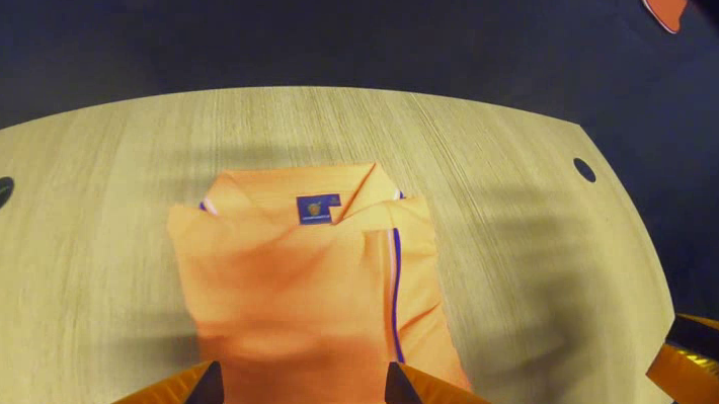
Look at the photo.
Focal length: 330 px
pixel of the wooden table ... (x=62, y=272)
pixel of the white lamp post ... White lamp post not found
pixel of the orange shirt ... (x=305, y=313)
